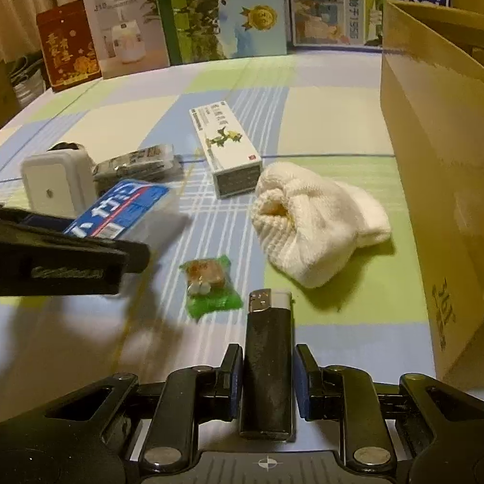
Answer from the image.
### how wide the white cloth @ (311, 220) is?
6.3 cm.

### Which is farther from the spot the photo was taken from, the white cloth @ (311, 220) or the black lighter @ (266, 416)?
The white cloth.

